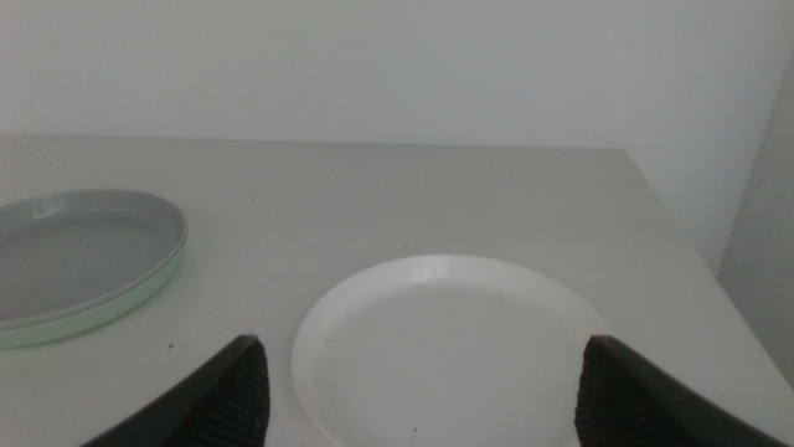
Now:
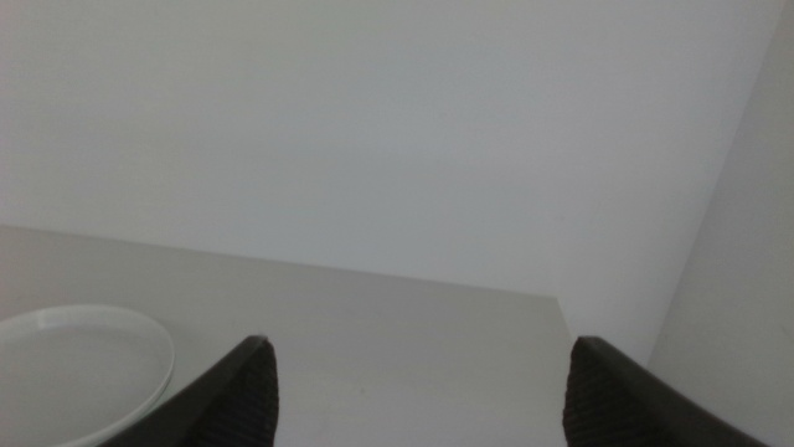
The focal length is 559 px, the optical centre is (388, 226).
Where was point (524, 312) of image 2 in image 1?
[588, 162]
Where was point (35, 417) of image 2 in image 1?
[29, 297]
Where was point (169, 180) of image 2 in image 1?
[166, 60]
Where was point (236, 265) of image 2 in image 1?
[253, 149]
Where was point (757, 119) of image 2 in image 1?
out of view
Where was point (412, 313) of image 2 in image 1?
[456, 174]
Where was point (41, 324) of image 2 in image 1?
[38, 214]
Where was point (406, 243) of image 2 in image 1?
[441, 102]
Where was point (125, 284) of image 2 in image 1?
[132, 174]
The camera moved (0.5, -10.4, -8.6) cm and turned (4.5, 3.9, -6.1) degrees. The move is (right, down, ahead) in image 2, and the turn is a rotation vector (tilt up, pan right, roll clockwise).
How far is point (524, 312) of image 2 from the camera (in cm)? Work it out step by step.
In image 1: (588, 162)
Lens distortion: small
Without the rotation = (588, 162) rotated by (-4.5, -3.9, 6.1) degrees = (548, 226)
Shift in y = 226 - 312 = -86 px
Pixels from centre = 226 - 226 = 0 px
Depth = (focal length × move down - pixels from centre × move ahead) / shift = (559 × (-10.4) - 0 × (-8.6)) / (-86) = (-5813.6 - 0) / (-86) = -5813.6 / (-86) = 67.6 cm
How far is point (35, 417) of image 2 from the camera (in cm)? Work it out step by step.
In image 1: (29, 297)
Lens distortion: small
Without the rotation = (29, 297) rotated by (-4.5, -3.9, 6.1) degrees = (-40, 303)
Shift in y = 303 - 417 = -114 px
Pixels from centre = 303 - 226 = 77 px
Depth = (focal length × move down - pixels from centre × move ahead) / shift = (559 × (-10.4) - 77 × (-8.6)) / (-114) = (-5813.6 - (-662.2)) / (-114) = -5151.4 / (-114) = 45.2 cm
